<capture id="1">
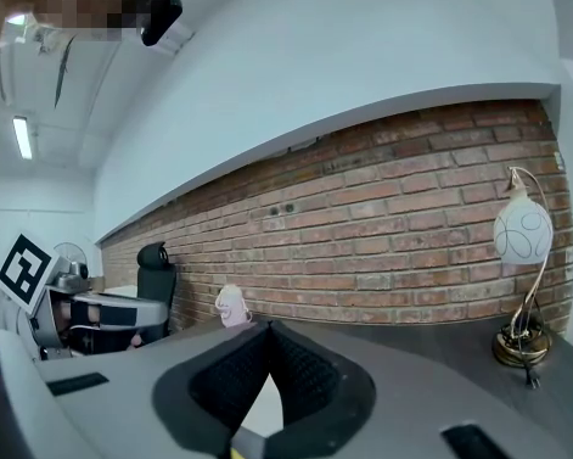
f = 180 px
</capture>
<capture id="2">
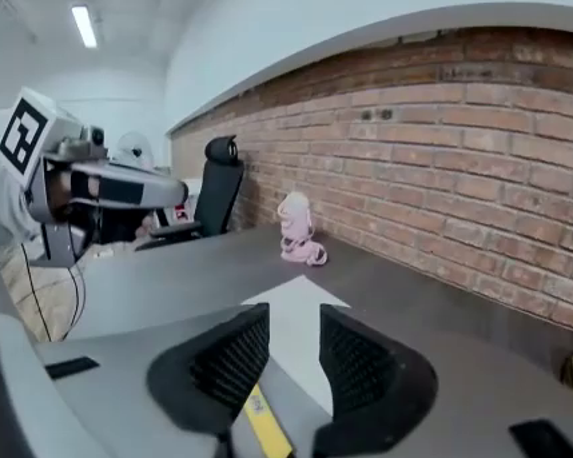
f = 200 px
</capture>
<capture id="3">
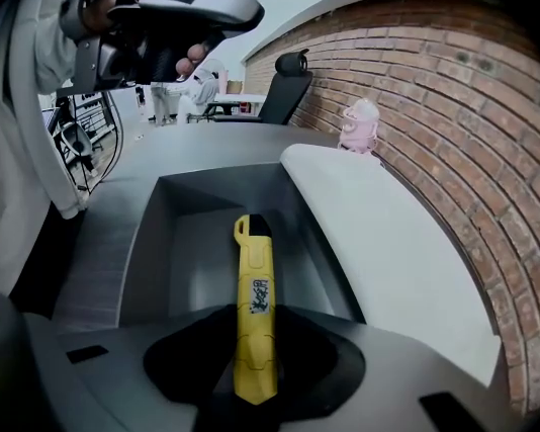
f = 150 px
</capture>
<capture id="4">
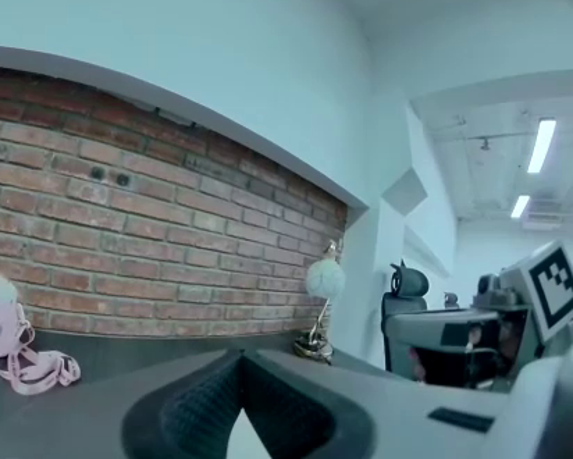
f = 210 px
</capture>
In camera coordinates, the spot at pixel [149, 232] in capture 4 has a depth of 50 centimeters.
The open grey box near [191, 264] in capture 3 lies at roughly 13 centimeters from the camera.
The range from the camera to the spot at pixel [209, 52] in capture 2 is 117 centimeters.
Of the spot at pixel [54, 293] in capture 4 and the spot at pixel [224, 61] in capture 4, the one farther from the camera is the spot at pixel [224, 61] in capture 4.
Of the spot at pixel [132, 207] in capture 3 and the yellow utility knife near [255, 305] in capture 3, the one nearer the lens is the yellow utility knife near [255, 305] in capture 3.
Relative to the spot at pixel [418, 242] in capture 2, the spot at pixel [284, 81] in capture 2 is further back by 29 centimeters.
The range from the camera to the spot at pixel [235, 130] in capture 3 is 43 centimeters.
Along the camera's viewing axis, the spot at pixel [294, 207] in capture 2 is 67 centimeters out.
